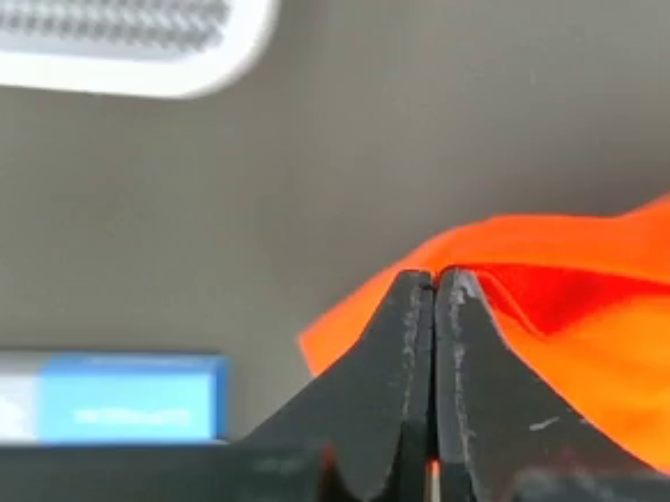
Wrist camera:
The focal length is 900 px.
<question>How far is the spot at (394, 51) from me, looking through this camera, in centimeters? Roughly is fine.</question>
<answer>45</answer>
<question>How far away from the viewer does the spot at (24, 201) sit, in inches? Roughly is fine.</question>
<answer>19</answer>
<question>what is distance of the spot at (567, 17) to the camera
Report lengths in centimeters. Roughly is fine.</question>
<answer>43</answer>
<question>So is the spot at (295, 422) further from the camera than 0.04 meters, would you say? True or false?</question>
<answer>true</answer>
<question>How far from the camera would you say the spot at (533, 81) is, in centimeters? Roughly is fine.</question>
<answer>43</answer>
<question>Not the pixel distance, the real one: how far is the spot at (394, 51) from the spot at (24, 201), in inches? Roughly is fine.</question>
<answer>8</answer>
